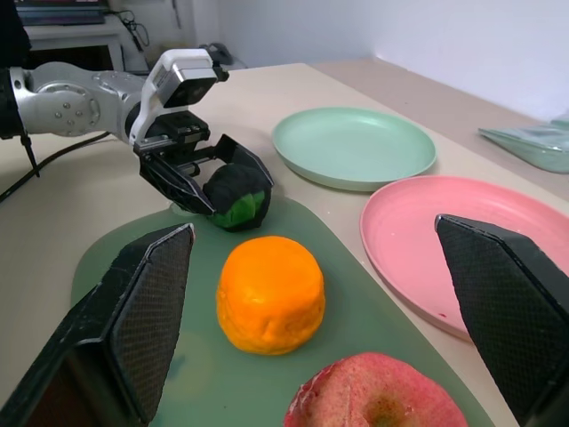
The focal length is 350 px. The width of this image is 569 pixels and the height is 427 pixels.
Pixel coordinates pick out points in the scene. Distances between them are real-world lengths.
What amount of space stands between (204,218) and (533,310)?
0.937 feet

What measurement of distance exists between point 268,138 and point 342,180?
152mm

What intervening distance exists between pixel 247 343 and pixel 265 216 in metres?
0.14

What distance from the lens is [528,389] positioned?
0.07 metres

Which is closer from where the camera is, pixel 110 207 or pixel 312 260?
pixel 312 260

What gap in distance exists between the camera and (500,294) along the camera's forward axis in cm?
7.3

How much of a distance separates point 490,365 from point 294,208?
27.2 centimetres

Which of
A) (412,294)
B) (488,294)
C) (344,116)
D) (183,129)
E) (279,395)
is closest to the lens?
(488,294)

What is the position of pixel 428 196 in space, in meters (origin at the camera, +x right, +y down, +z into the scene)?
(0.152, -0.017, 0.359)

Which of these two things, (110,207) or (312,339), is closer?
(312,339)

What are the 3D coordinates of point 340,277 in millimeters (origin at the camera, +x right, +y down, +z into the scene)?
(47, 50, 274)

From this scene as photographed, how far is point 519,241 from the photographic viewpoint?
0.07m

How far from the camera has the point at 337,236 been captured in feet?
1.03

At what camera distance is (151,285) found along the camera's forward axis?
72 mm

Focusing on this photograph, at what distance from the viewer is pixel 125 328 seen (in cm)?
6.1

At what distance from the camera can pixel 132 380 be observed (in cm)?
6.3

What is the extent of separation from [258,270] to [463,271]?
5.46 inches

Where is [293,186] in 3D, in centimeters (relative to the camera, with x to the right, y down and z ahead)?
(1.5, -2.9, 38.3)

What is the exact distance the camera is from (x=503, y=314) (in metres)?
0.07

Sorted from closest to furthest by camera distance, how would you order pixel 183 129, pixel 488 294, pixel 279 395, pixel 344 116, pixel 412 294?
pixel 488 294 < pixel 279 395 < pixel 412 294 < pixel 183 129 < pixel 344 116

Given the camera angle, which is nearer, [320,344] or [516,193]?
[320,344]

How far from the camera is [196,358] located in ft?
0.70
